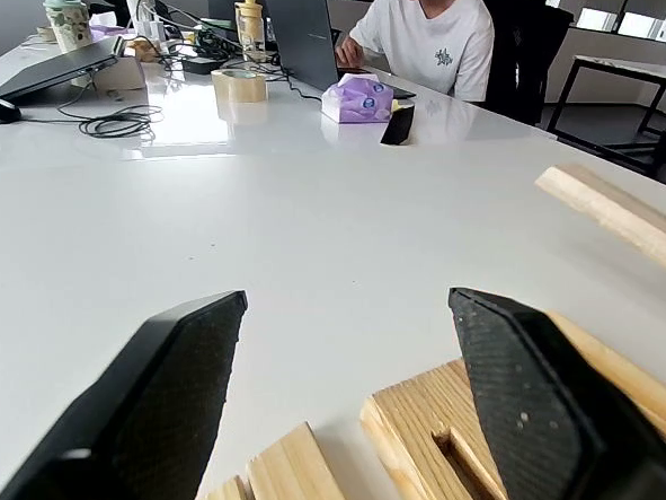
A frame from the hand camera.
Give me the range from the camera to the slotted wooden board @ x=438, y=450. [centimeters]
15.9 cm.
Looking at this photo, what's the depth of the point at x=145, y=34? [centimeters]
110.7 cm.
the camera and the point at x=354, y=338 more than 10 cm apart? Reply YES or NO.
YES.
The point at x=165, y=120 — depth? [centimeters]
63.8 cm.
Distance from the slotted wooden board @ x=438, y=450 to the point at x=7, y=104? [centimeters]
78.8 cm.
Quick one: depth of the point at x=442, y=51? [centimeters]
105.8 cm.
